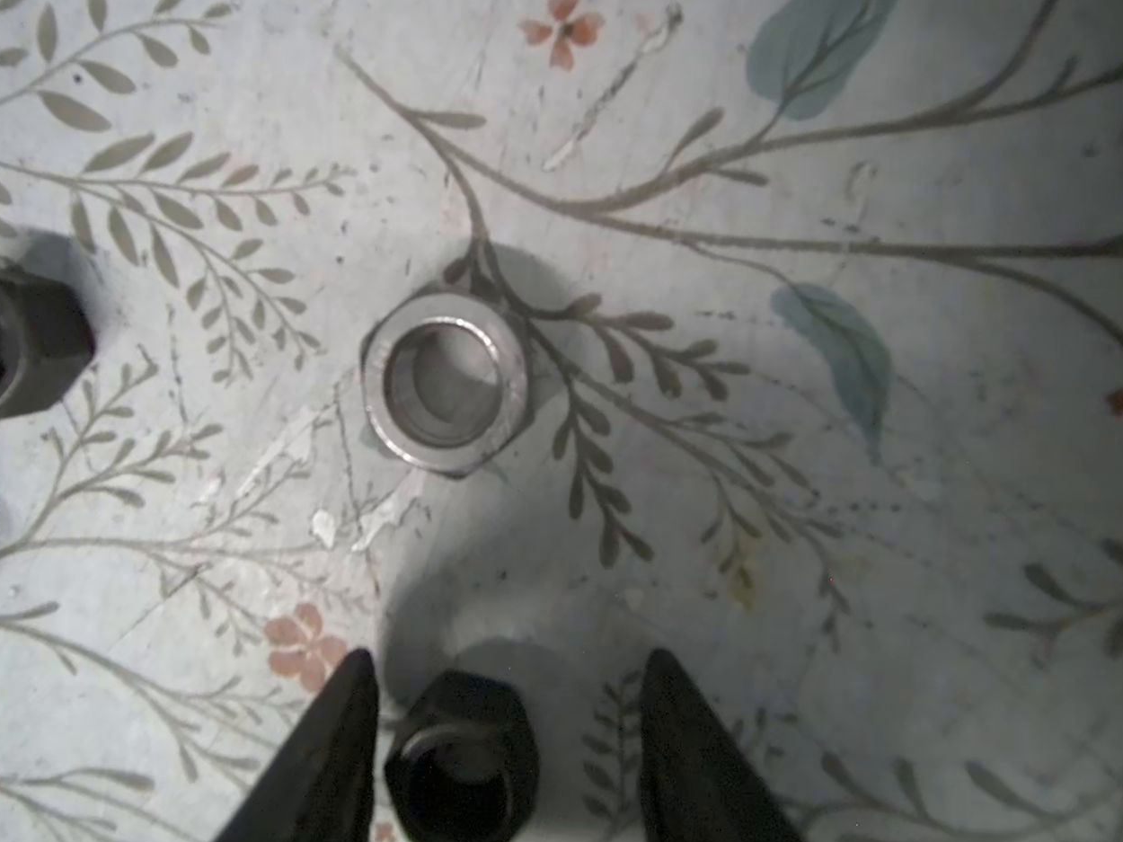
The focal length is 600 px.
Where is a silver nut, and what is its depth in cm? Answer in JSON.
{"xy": [446, 360], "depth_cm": 9.6}
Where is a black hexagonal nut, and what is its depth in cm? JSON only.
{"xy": [28, 345], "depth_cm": 9.1}
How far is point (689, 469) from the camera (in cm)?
9.3
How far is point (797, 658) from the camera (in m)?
0.09
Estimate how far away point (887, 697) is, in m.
0.09
